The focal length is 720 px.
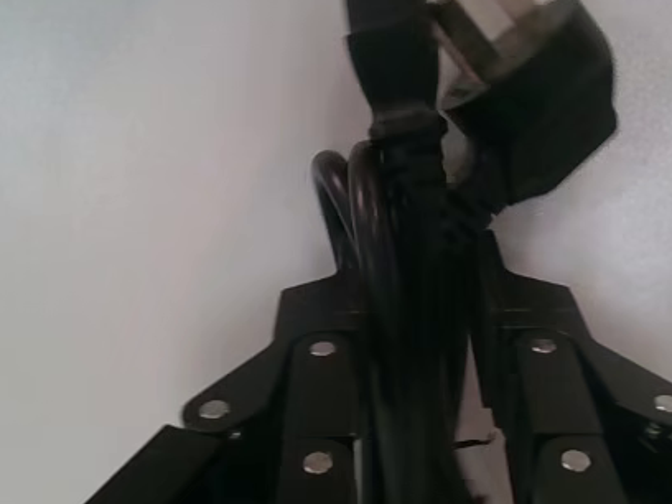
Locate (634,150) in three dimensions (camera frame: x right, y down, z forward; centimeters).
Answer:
(6.2, -2.1, 14.5)

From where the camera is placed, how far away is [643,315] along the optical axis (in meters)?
0.15

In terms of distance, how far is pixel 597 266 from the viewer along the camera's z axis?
0.15m

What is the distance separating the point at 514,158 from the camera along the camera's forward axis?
12.6 centimetres

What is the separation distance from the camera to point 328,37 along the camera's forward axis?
0.15 meters

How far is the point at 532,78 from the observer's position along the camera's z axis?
0.399ft

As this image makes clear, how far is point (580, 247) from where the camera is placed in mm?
149

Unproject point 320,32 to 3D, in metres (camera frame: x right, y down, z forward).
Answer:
(-0.003, -0.045, 0.146)

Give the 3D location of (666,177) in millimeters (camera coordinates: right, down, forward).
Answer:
(69, -16, 145)

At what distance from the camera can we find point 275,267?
15.5 cm

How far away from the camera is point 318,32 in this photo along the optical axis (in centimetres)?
14.6

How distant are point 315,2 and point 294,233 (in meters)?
0.05

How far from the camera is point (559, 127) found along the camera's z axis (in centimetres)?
12.6
